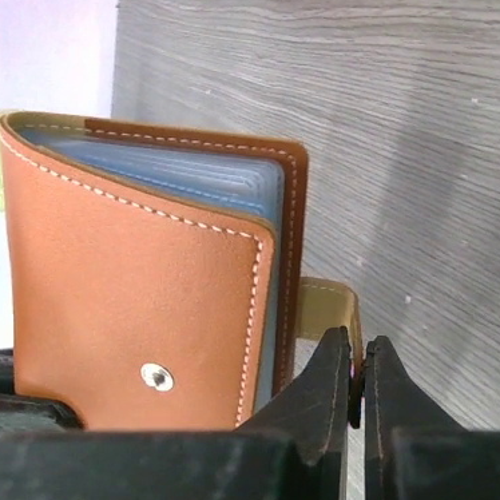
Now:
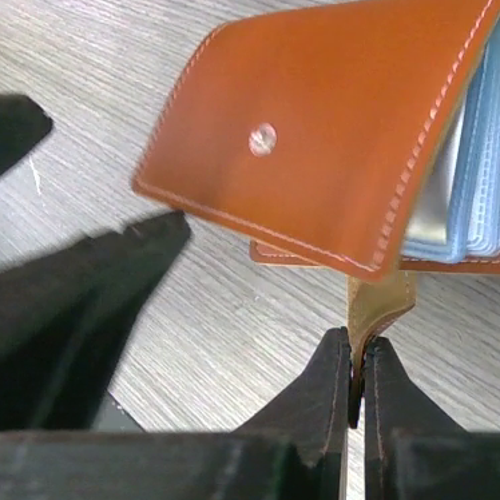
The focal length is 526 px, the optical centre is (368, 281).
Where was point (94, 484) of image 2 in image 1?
on the gripper
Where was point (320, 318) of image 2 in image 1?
hidden
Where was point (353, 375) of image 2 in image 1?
on the gripper
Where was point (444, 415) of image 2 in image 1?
on the gripper
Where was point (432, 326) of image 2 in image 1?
out of view
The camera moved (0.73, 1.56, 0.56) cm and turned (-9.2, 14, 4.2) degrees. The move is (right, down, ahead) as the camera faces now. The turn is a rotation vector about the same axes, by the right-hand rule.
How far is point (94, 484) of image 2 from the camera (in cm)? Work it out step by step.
Same point in image 1: it moves with the camera, so can't triangulate
Estimated depth ≈ 3.2 cm
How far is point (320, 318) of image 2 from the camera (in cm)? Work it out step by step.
Same point in image 1: hidden, so can't triangulate
Estimated depth ≈ 19.4 cm
